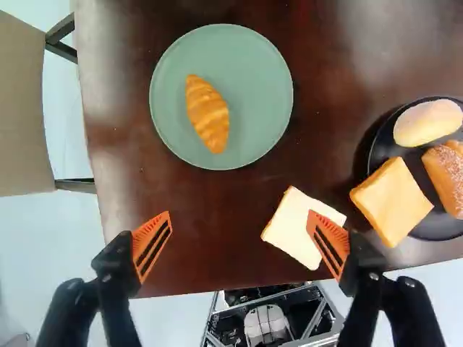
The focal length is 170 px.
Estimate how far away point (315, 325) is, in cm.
58.7
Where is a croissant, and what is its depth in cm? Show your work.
Position in the image: (206, 106)
Endpoints: (189, 74), (225, 146)
Apparent size = sqrt((225 - 189)**2 + (146 - 74)**2) = 80 px
True size ~ 13.4 cm
Distance = focal length * true size / apparent size = 170 * 13.4 / 80 = 28.5 cm
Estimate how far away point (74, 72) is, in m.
1.08
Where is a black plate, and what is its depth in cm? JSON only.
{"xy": [428, 230], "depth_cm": 29.8}
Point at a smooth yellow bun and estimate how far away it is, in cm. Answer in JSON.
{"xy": [428, 121], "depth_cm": 24.5}
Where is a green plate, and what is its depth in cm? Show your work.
Position in the image: (227, 54)
Endpoints: (221, 24), (221, 169)
Apparent size = 169 - 24 = 145 px
True size ~ 25.3 cm
Distance = focal length * true size / apparent size = 170 * 25.3 / 145 = 29.7 cm
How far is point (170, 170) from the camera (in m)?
0.33
